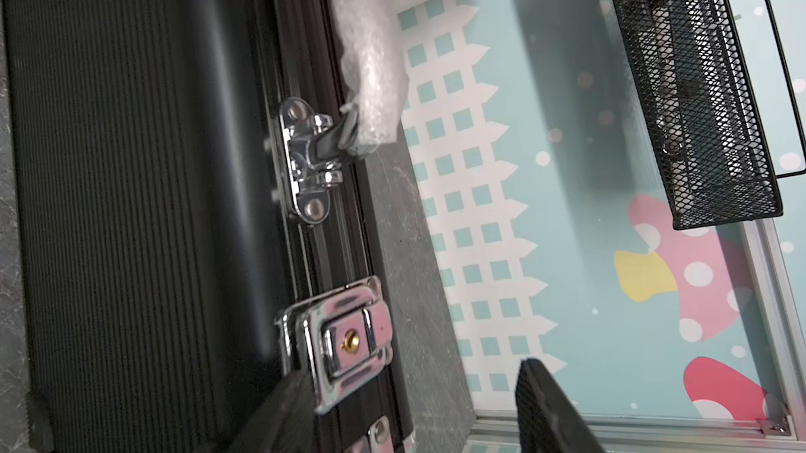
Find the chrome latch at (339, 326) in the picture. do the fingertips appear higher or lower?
Lower
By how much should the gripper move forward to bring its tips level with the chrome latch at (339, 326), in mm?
22 mm
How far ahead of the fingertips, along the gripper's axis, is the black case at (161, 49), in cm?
7 cm
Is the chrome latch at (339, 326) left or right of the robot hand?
Left
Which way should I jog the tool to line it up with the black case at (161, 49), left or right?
Left
